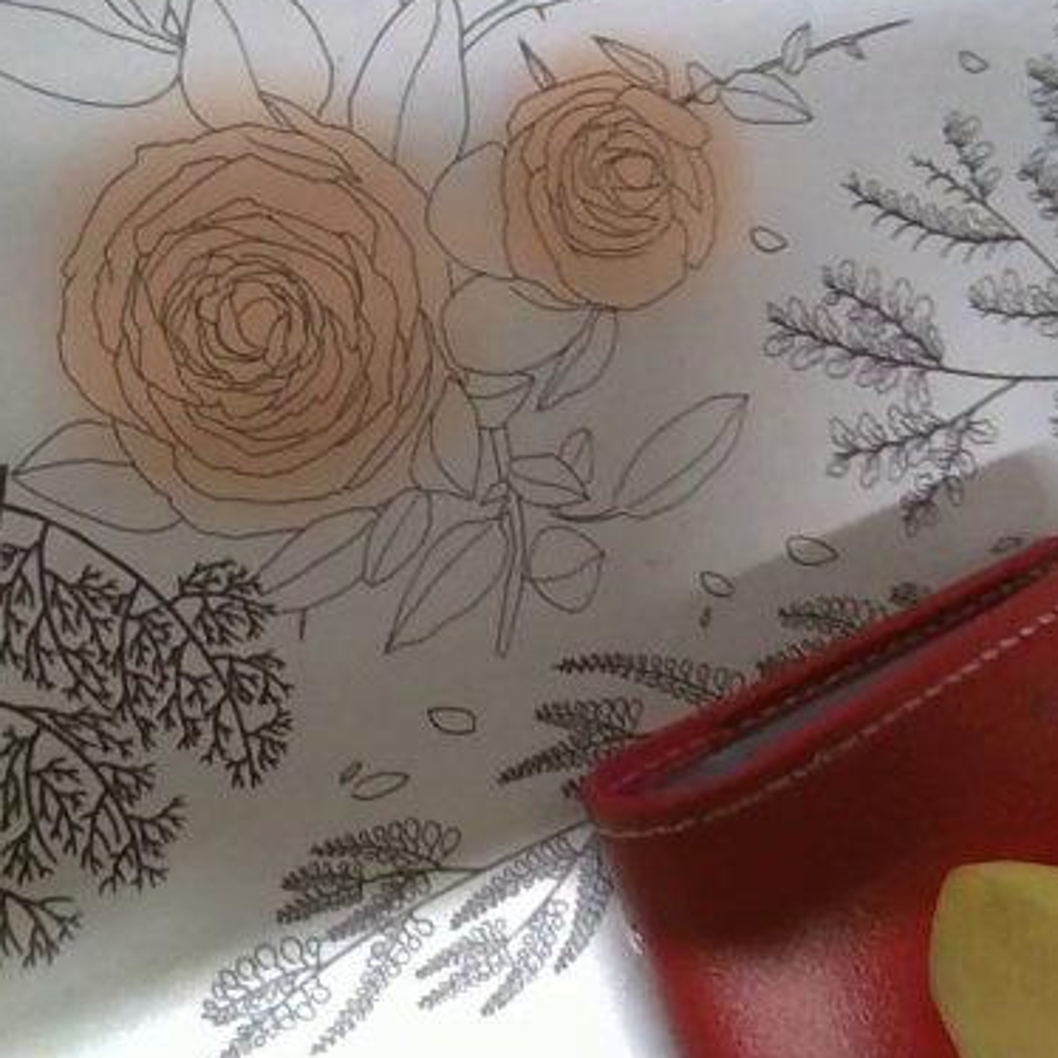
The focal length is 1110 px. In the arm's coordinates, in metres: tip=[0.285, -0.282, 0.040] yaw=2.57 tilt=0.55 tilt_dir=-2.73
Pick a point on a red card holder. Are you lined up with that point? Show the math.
Red card holder: pixel (1016, 722)
Spot straight below the gripper: (396, 829)
Error right in the image ≈ 0.064 m
Error up in the image ≈ 0.010 m
Image right, in the arm's axes = (cos(yaw), sin(yaw)) = (cos(2.57), sin(2.57)) = (-0.841, 0.541)
Image up, in the arm's axes = (-sin(yaw), cos(yaw)) = (-0.541, -0.841)
Move = error right × image right + error up × image up = 0.064 × (-0.841, 0.541) + 0.010 × (-0.541, -0.841) = (-0.059, 0.026) m
Goal = tip + move = (0.285, -0.282) + (-0.059, 0.026) = (0.226, -0.256) m
Distance to move = √((-0.059)² + 0.026²) = 0.064 m
Lined up (within 0.02 m)? 0.064 ≥ 0.02, so no
